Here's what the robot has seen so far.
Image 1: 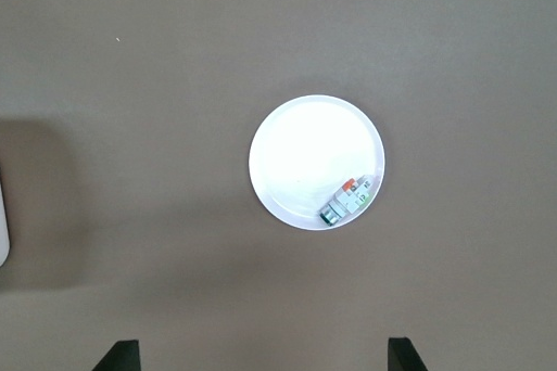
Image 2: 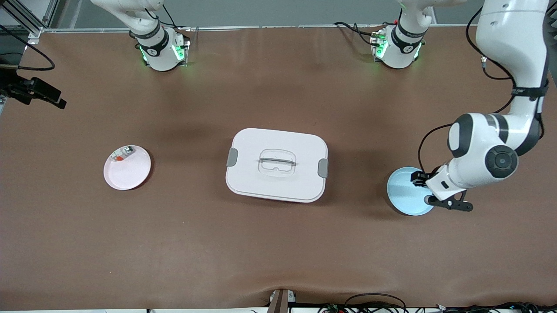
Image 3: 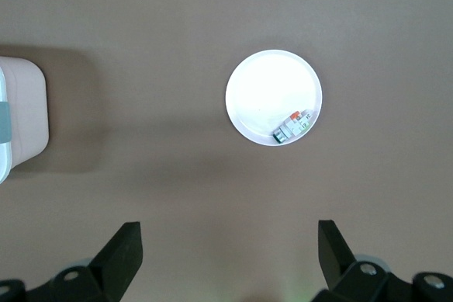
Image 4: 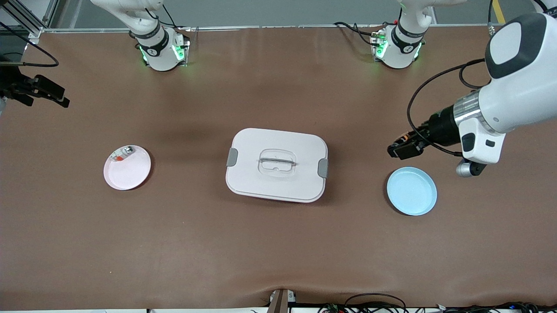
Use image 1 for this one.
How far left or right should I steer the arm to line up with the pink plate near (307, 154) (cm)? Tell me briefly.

Maybe 3.5 cm right.

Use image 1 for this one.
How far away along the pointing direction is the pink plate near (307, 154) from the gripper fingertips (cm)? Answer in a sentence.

The pink plate near (307, 154) is 43.3 cm ahead.

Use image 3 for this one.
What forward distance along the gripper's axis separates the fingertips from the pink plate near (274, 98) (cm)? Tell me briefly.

43.6 cm ahead.

